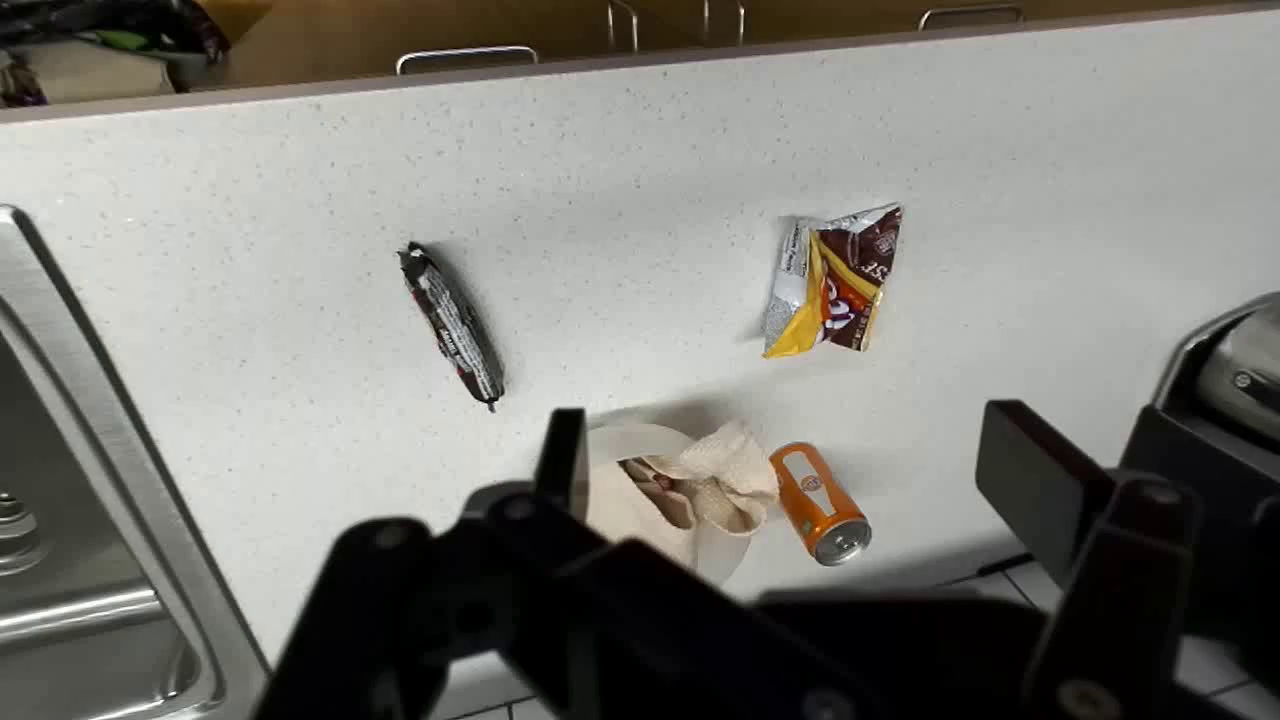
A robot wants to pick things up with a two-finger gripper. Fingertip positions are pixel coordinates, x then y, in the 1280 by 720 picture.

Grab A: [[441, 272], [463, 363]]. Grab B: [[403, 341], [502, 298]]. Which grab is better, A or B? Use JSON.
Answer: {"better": "B", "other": "too_narrow"}

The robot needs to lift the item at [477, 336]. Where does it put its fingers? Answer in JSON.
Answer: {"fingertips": [[421, 337], [490, 310]]}

